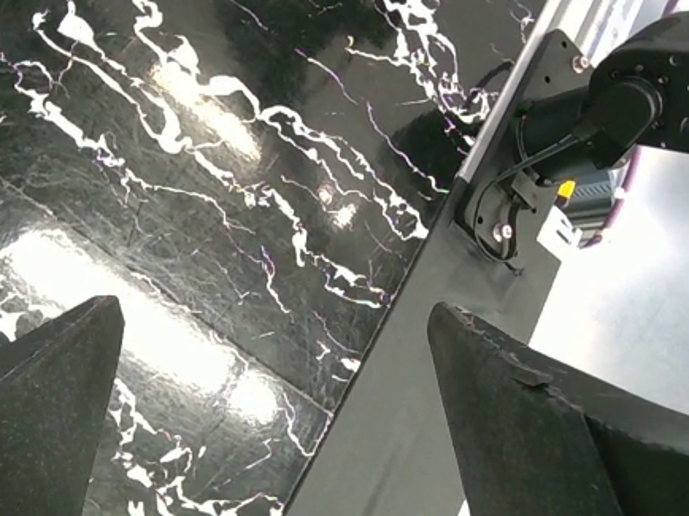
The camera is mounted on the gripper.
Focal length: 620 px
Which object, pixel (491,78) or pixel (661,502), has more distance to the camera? pixel (491,78)
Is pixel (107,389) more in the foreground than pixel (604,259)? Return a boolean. true
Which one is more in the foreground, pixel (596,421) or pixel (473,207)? pixel (596,421)
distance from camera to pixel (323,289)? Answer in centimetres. 39.0
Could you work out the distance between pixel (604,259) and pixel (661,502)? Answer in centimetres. 50.5
